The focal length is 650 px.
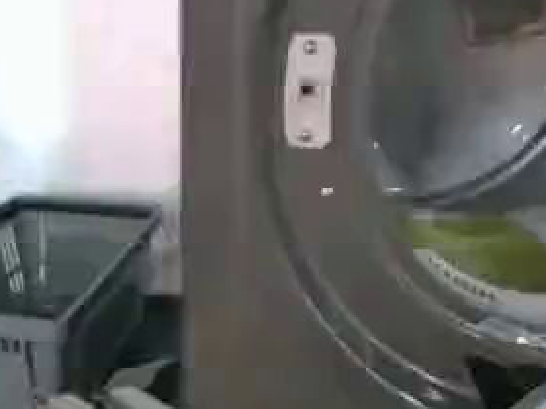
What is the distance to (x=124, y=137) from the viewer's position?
663mm

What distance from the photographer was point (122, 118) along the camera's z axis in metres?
0.655

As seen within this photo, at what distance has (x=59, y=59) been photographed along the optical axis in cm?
63.7

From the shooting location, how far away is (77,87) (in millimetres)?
646

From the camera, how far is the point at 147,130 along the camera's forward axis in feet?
2.163

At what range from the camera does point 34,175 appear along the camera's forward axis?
680mm

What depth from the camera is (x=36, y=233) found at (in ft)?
2.147
